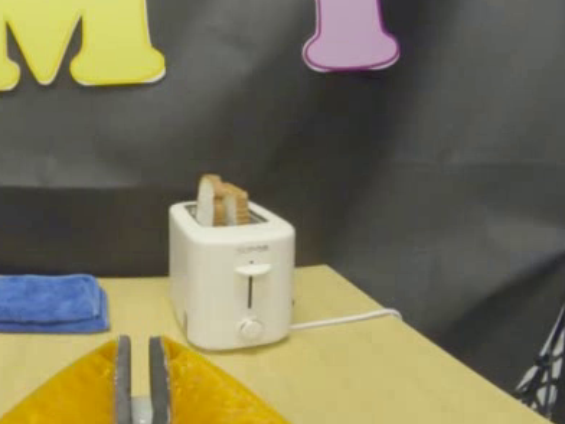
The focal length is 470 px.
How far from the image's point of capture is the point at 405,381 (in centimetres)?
44.1

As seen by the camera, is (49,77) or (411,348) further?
(49,77)

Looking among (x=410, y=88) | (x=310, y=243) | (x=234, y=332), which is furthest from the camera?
(x=310, y=243)

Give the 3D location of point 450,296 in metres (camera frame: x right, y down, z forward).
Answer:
(0.281, 0.161, 0.718)

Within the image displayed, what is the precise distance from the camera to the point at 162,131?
661 millimetres

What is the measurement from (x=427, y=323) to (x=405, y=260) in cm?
13.2

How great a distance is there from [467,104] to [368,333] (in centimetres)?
39.3

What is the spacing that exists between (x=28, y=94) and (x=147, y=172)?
242 mm

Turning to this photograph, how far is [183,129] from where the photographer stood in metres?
0.66

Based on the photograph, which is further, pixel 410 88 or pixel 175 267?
pixel 410 88

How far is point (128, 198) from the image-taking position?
0.68 metres

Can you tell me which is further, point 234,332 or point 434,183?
point 434,183

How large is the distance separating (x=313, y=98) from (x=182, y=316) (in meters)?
0.39

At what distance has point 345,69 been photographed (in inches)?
25.51

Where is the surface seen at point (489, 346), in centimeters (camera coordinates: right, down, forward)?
(36.9, 26.9, 71.4)

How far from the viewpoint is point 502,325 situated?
2.283 feet

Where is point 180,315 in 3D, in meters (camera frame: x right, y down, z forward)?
(-0.122, 0.152, 0.573)

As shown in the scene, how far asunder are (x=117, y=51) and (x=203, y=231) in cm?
36.4

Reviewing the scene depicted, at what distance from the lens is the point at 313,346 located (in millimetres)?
531

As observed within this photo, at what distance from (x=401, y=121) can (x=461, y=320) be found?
1.234ft

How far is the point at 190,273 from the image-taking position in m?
0.51

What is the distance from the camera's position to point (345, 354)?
509 millimetres

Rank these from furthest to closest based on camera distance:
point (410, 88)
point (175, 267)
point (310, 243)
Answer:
point (310, 243), point (410, 88), point (175, 267)
